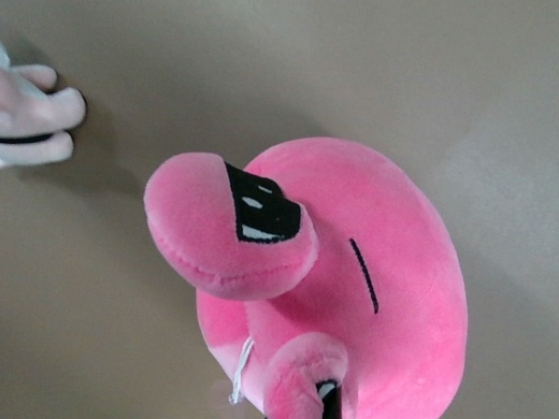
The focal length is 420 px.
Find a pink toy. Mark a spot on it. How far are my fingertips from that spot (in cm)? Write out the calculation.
Where the fingertips would meet: pixel (308, 403), depth ≈ 16.4 cm
Pink toy: pixel (323, 266), depth ≈ 17.6 cm
Forward = object depth − fingertip depth = 17.6 − 16.4 = 1.2 cm
Right of the fingertips ≈ 0.5 cm
Down from the fingertips ≈ -5.3 cm
Straight-line distance = √(forward² + right² + down²) = √(1.2² + 0.5² + (-5.3)²) = 5.5 cm
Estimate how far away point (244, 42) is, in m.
0.454
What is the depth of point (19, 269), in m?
0.569
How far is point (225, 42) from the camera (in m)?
0.459
